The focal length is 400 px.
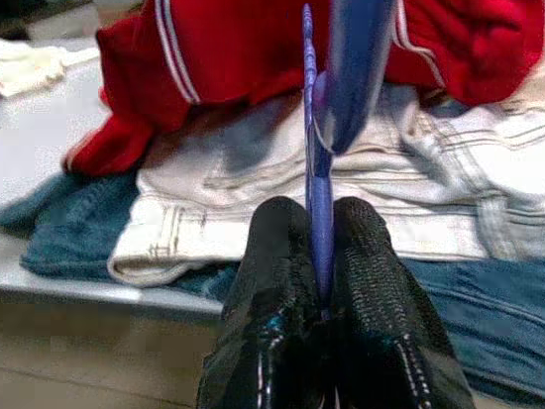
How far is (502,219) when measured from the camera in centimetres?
20.4

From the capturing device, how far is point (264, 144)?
30.4cm

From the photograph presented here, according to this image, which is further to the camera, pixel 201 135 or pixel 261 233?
pixel 201 135

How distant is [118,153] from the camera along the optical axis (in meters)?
0.33

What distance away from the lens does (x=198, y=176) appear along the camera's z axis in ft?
1.02

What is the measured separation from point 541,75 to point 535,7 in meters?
0.05

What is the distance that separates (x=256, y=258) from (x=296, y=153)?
0.726 ft

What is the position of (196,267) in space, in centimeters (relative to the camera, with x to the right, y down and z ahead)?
(-4.6, 3.8, 24.4)

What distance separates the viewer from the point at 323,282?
72 mm

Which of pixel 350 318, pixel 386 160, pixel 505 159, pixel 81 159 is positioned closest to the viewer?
pixel 350 318

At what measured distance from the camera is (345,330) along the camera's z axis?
6.2 cm

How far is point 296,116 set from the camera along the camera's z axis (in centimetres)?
30.2

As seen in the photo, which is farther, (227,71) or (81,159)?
(81,159)

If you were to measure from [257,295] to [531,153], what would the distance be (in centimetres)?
21.2

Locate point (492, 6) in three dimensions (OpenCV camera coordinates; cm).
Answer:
(13.1, -11.8, 22.7)

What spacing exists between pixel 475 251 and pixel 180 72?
0.665ft

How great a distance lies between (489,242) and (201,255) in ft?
0.52

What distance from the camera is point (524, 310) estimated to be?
17.9 cm

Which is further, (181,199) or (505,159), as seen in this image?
(181,199)

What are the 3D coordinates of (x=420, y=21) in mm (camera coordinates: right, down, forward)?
(94, -117, 246)

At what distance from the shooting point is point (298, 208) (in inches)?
3.29

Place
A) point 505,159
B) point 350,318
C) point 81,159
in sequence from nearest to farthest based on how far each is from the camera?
point 350,318, point 505,159, point 81,159

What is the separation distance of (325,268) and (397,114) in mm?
212
